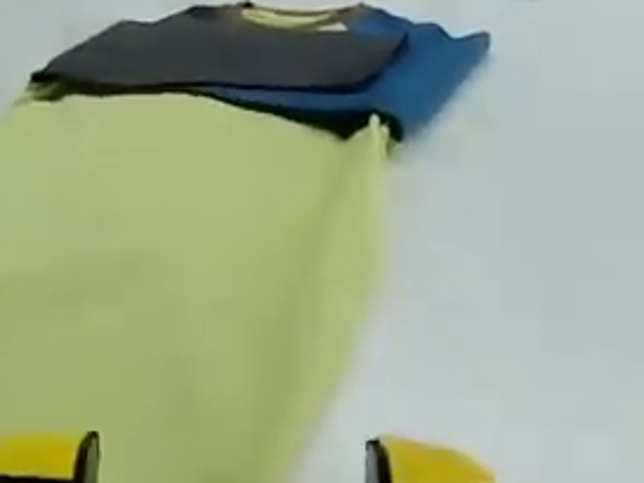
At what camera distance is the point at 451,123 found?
0.271 meters

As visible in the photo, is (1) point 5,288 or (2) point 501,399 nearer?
(2) point 501,399

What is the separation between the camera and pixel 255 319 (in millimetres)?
184

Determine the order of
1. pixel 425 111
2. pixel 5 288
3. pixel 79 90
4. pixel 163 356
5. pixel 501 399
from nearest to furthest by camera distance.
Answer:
pixel 501 399, pixel 163 356, pixel 5 288, pixel 425 111, pixel 79 90

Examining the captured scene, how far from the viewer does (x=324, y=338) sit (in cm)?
17.4

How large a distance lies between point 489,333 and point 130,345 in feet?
0.442

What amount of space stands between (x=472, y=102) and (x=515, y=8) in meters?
0.195

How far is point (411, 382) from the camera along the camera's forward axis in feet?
0.532

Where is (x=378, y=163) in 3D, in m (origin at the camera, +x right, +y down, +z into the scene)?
(0.027, -0.036, 0.232)

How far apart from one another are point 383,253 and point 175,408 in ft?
0.338

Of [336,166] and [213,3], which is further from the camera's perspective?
[213,3]

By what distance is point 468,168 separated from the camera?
24.1cm

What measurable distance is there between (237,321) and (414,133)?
147 millimetres

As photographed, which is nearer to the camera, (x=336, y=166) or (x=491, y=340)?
(x=491, y=340)

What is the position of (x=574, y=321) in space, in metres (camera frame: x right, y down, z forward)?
(0.097, 0.031, 0.171)

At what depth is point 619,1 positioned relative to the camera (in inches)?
16.24

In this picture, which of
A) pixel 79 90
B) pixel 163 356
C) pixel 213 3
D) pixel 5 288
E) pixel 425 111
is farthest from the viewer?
pixel 213 3

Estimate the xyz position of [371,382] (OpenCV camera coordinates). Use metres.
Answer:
(0.018, 0.048, 0.164)

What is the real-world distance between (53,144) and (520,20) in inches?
15.42

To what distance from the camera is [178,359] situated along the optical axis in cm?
17.4

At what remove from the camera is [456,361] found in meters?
0.166

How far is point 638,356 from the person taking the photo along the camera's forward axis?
0.509 ft

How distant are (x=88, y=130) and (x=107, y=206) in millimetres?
99
